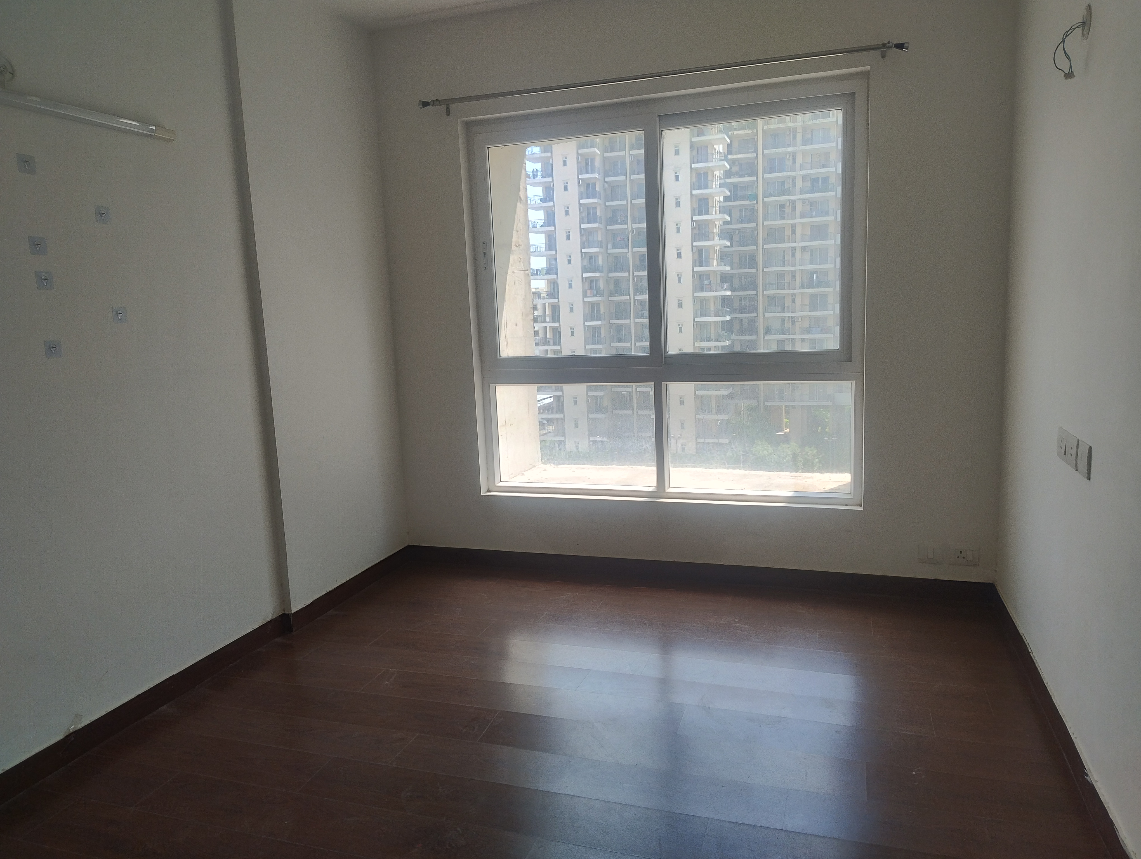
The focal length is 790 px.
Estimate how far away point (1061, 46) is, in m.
2.255
